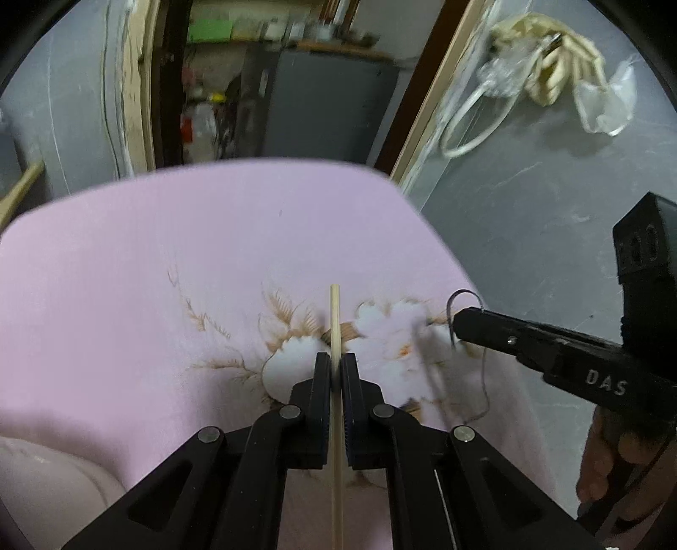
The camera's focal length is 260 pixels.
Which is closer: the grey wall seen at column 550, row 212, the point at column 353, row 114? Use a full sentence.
Comparing the grey wall seen at column 550, row 212 with the point at column 353, row 114, the nearer to the camera is the grey wall seen at column 550, row 212.
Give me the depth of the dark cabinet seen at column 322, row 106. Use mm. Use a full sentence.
The camera's distance to the dark cabinet seen at column 322, row 106 comes out to 746mm.
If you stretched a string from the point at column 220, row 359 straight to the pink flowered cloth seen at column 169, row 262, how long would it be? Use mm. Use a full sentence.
The real-world distance between the point at column 220, row 359 and the pink flowered cloth seen at column 169, row 262 is approximately 88mm.
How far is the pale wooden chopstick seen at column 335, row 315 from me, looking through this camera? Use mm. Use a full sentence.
From where the picture was taken, the pale wooden chopstick seen at column 335, row 315 is about 148mm away.
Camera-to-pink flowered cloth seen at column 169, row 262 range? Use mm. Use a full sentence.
From the viewpoint of this photo, the pink flowered cloth seen at column 169, row 262 is 171mm away.
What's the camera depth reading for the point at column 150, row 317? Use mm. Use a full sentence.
The point at column 150, row 317 lies at roughly 147mm from the camera.
